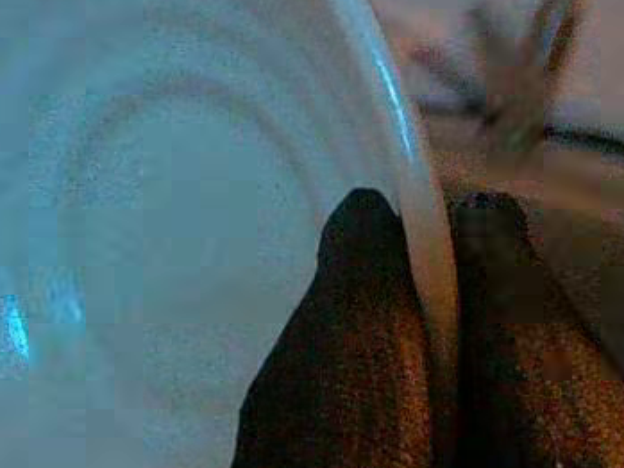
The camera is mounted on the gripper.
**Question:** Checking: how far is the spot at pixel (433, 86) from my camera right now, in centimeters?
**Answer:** Approximately 43.7 cm

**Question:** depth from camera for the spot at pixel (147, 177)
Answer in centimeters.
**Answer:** Approximately 15.0 cm

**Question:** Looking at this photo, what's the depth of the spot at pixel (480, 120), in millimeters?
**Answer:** Approximately 436 mm

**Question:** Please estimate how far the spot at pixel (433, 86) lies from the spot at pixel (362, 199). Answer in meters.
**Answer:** Approximately 0.369 m

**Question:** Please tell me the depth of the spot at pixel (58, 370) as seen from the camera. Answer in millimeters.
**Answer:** Approximately 168 mm

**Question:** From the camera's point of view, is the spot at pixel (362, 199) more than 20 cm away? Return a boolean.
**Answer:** False

